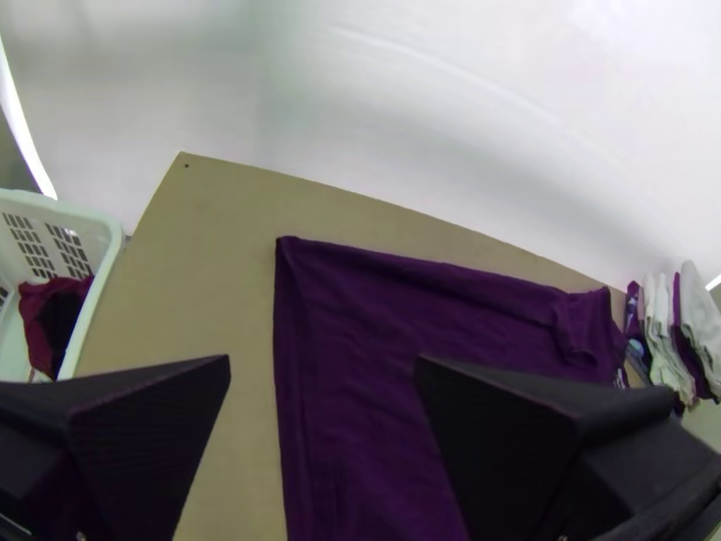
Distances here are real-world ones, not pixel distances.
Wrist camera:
distance from the spot at pixel (239,51) to the spot at pixel (591,371) is roughly 72.2 cm
Measured from the camera, the spot at pixel (63,372) is 26.0 cm away.
From the lens, the spot at pixel (354,70) is about 38.8 cm away.
The distance between the camera and the spot at pixel (255,340) comes out to 35.5 cm.
